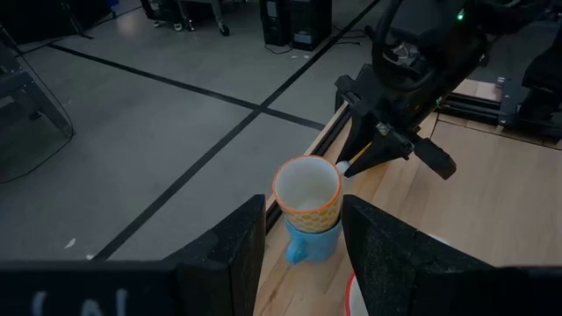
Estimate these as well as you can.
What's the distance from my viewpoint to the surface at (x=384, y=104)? Approximately 0.328 m.
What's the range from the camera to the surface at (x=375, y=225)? Approximately 0.079 m.
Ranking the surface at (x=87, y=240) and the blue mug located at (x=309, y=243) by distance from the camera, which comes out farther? The surface at (x=87, y=240).
